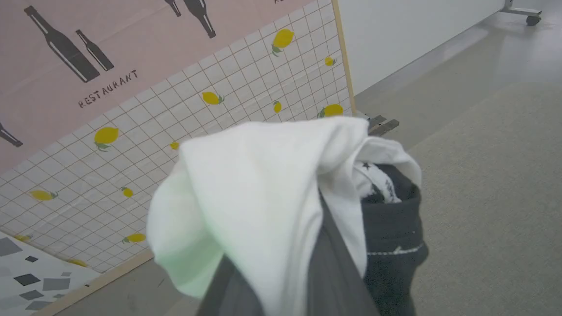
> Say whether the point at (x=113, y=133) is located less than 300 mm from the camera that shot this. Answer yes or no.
no
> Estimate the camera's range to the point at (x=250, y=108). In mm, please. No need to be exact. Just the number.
829
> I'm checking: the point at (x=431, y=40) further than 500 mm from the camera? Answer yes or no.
yes
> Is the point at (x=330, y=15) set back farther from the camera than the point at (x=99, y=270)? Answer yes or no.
no
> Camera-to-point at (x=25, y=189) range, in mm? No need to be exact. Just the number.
670
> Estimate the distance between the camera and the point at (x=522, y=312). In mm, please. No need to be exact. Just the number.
306
